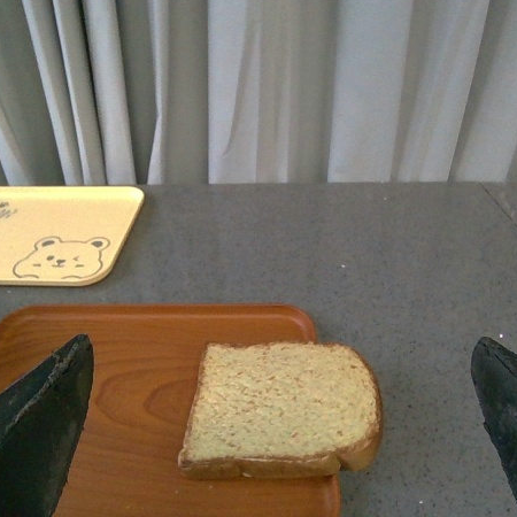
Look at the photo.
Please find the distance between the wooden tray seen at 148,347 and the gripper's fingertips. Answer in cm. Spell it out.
Thirty-five centimetres.

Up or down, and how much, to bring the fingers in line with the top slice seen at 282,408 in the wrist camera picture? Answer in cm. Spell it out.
Down: twenty-one centimetres.

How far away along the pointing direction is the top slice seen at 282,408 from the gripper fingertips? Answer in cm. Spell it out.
Sixteen centimetres.

